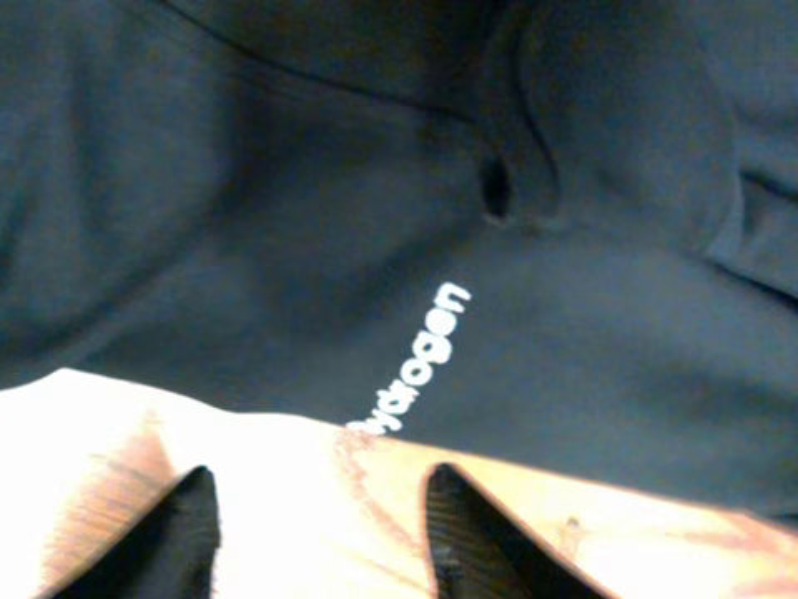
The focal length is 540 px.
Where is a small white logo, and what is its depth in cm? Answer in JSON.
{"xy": [431, 348], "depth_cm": 17.9}
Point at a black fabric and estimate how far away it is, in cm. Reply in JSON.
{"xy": [165, 193], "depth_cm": 15.2}
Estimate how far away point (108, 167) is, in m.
0.147
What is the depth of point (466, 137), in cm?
15.7
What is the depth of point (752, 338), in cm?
19.3
